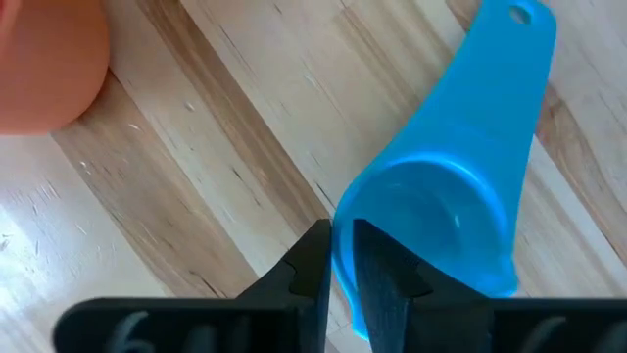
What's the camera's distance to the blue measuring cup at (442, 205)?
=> In this image, the depth of the blue measuring cup at (442, 205) is roughly 11.9 cm.
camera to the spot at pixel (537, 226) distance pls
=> The image puts the spot at pixel (537, 226) at a depth of 13.2 cm.
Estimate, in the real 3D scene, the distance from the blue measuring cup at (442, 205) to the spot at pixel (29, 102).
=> A string stretched from the blue measuring cup at (442, 205) to the spot at pixel (29, 102) would measure 15.4 cm.
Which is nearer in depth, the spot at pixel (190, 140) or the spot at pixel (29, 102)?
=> The nearer to the camera, of the spot at pixel (190, 140) and the spot at pixel (29, 102), is the spot at pixel (29, 102).
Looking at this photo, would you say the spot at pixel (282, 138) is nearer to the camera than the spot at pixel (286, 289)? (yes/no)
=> no
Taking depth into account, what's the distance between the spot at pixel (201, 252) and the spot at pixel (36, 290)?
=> Taking depth into account, the spot at pixel (201, 252) and the spot at pixel (36, 290) are 9.1 cm apart.
